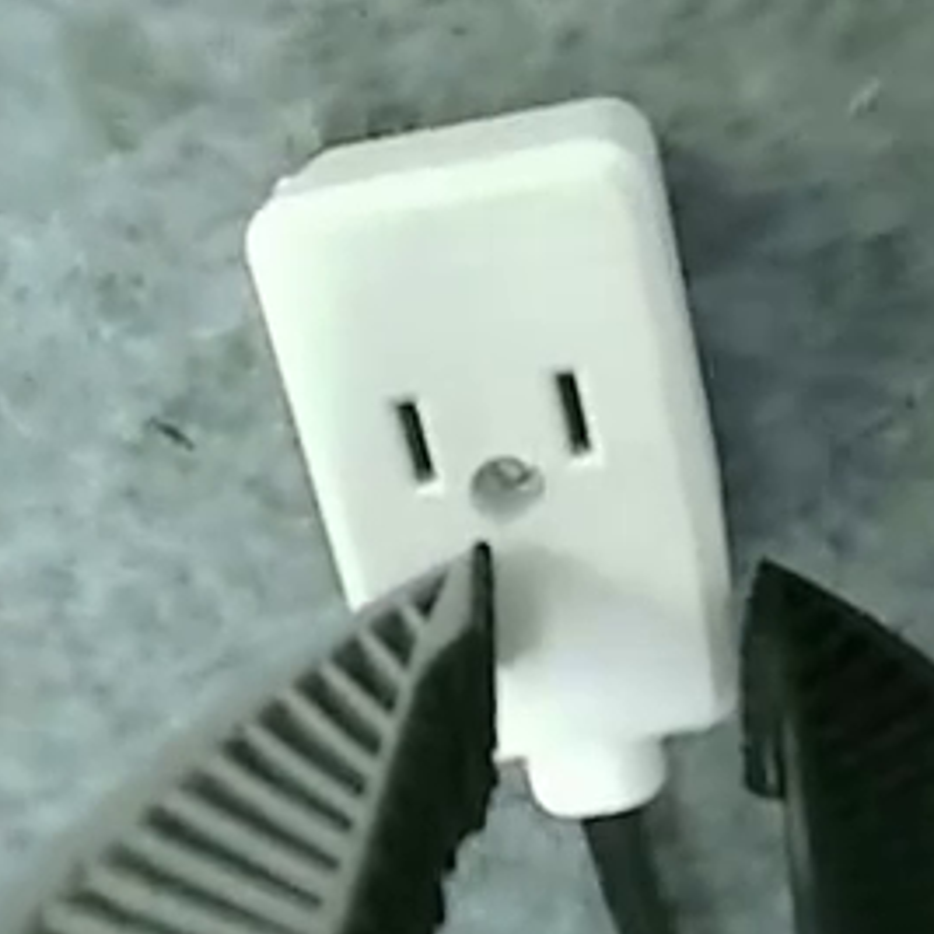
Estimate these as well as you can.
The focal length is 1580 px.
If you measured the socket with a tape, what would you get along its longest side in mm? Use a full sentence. The actual length of the socket is close to 45mm.
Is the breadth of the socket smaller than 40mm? yep
